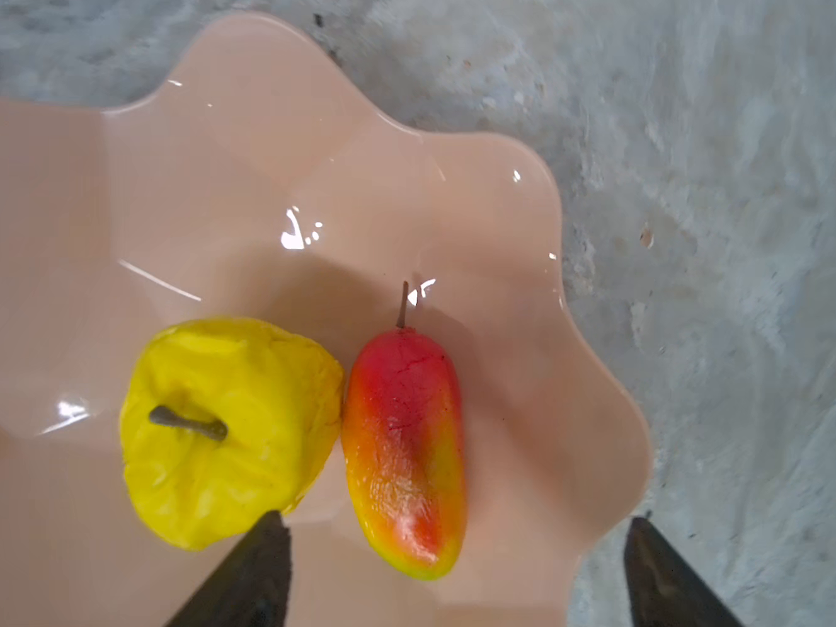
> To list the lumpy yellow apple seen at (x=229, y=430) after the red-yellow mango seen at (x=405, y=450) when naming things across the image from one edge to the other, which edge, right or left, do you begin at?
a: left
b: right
b
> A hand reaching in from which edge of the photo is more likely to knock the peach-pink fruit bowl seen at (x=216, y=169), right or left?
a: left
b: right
a
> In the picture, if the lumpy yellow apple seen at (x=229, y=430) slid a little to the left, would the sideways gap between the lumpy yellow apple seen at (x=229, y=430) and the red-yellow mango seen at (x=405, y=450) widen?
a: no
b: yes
b
